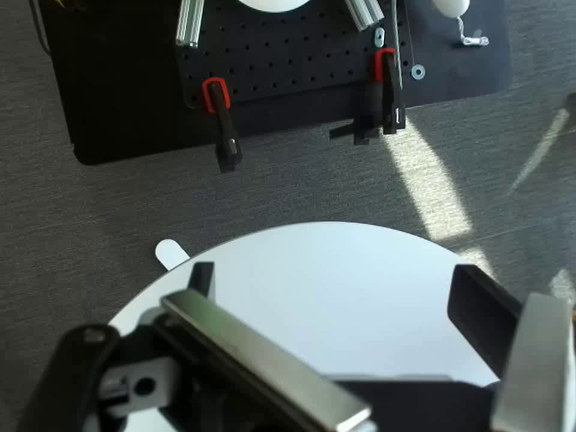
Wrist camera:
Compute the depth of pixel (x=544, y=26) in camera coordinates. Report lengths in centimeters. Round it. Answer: 155 centimeters.
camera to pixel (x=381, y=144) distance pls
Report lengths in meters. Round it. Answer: 1.47 meters, roughly.
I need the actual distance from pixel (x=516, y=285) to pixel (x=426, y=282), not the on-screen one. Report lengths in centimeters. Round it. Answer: That's roughly 103 centimeters.
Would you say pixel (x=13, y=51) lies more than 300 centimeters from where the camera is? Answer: no
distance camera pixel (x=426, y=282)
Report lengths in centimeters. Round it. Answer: Somewhere near 77 centimeters.
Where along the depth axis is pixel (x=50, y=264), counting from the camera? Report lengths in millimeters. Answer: Its depth is about 1276 millimeters.
